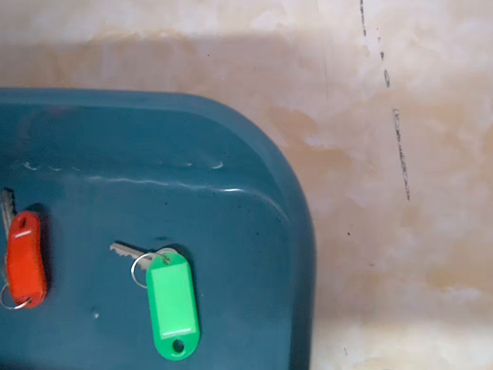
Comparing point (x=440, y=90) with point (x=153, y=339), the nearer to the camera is point (x=440, y=90).
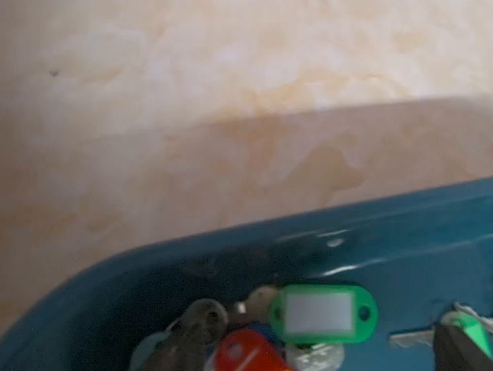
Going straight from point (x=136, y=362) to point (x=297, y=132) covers one hundred seventeen millimetres.
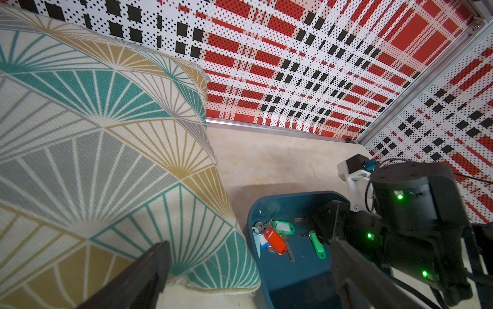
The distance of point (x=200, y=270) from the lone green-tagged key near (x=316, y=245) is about two hundred fifty-five millimetres.
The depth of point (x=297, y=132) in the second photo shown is one hundred seventy-five millimetres.
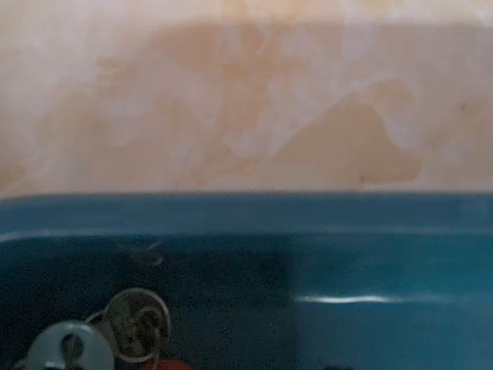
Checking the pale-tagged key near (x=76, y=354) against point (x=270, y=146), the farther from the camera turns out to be point (x=270, y=146).
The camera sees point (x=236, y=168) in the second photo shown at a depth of one hundred seventy-one millimetres.
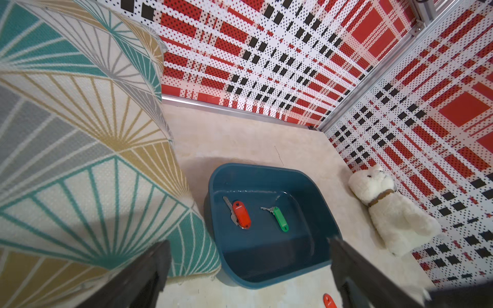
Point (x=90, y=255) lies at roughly one hundred eleven millimetres from the camera.
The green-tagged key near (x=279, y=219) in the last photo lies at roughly three hundred forty-seven millimetres from the camera.
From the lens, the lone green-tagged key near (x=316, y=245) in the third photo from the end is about three hundred thirty-four millimetres away.
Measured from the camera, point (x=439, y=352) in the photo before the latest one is one hundred twenty-five millimetres away.
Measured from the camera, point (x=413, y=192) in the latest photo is five hundred eighty-five millimetres away.
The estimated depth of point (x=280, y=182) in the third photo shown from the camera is four hundred eighteen millimetres.
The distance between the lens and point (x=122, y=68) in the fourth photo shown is one hundred thirty millimetres.
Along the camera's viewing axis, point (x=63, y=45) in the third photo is one hundred seventy-eight millimetres out.
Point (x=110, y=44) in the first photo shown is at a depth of two hundred sixteen millimetres.
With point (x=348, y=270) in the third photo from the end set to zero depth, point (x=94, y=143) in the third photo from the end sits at fifty-eight millimetres.
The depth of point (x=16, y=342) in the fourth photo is one hundred nine millimetres.
